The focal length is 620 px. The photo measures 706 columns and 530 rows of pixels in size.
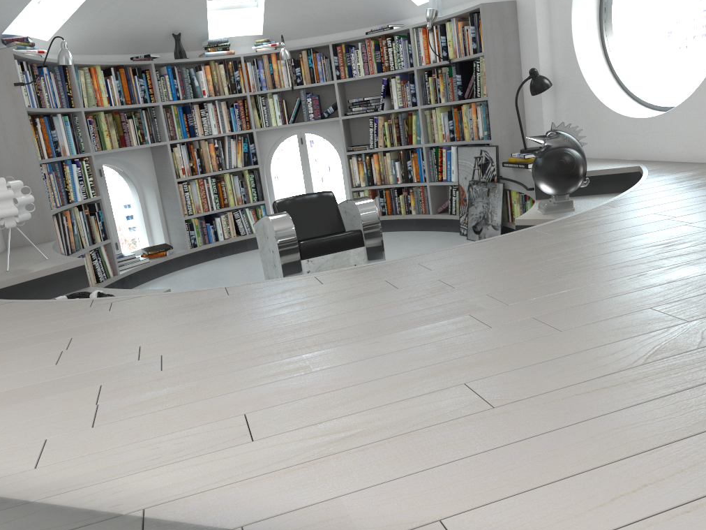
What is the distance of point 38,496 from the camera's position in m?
1.16

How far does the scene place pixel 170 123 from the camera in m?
6.16

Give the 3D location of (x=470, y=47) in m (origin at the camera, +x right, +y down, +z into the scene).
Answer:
(1.06, -1.95, 5.50)

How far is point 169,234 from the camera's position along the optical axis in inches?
257

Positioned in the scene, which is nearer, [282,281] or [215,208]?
[282,281]

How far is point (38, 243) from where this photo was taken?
4.51 meters

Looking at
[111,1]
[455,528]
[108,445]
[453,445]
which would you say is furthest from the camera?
[111,1]

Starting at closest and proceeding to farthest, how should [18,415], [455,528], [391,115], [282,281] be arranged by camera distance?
[455,528], [18,415], [282,281], [391,115]

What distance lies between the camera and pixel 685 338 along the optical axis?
1443 millimetres

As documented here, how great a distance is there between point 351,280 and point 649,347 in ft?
3.77

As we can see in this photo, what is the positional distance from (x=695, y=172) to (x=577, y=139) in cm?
70

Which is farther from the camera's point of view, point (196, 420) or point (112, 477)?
point (196, 420)

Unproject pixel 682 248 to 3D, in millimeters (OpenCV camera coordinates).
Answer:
(1143, -56, 2146)

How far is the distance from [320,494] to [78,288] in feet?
9.86

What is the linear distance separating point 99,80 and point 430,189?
331 cm

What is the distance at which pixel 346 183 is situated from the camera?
23.6ft

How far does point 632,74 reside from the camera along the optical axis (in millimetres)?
21070

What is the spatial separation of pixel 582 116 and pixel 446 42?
60.9 inches

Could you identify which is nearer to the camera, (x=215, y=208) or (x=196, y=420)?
(x=196, y=420)

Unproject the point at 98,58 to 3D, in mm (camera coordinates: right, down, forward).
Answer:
(-2430, -1968, 5832)

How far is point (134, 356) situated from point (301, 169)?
99.3 ft

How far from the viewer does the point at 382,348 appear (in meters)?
1.64

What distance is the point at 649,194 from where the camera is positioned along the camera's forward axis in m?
3.17
